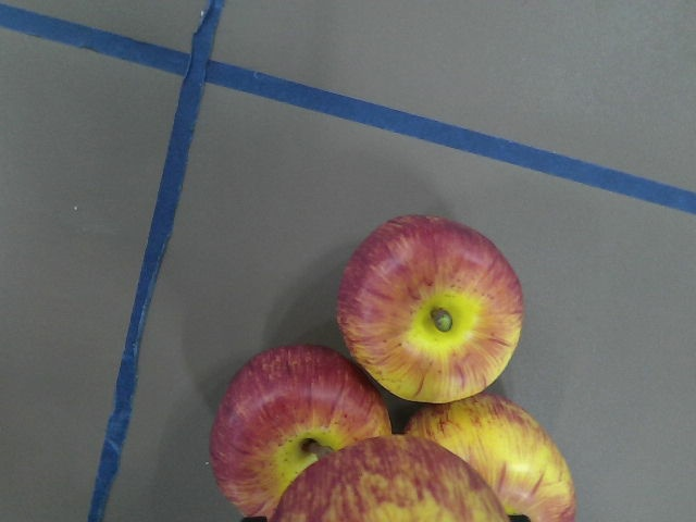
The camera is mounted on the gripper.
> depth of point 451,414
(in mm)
The depth is 197 mm.
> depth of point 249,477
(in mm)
The depth is 185 mm.
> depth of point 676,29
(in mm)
The depth is 230 mm.
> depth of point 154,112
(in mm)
The depth is 224 mm.
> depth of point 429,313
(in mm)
The depth is 181 mm.
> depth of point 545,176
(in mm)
The depth is 235 mm.
